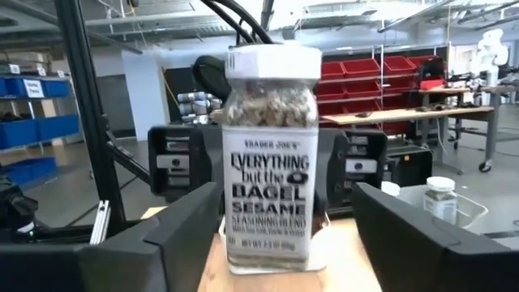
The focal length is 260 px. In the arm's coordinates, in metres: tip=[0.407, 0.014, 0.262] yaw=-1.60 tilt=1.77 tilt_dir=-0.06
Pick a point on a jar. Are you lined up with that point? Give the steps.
Jar: pixel (272, 71)
Spot straight below the gripper: (285, 191)
Error right in the image ≈ 0.001 m
Error up in the image ≈ 0.002 m
Image right, in the arm's axes = (cos(yaw), sin(yaw)) = (cos(-1.60), sin(-1.60)) = (-0.029, -1.000)
Image up, in the arm's axes = (-sin(yaw), cos(yaw)) = (1.000, -0.029)
Move = error right * image right + error up * image up = 0.001 * (-0.029, -1.000) + 0.002 * (1.000, -0.029) = (0.002, -0.001) m
Target = tip + move = (0.407, 0.014) + (0.002, -0.001) = (0.409, 0.013) m
Length of the move = sqrt(0.002^2 + (-0.001)^2) = 0.002 m
Lined up (within 0.02 m)? 0.002 < 0.02, so yes
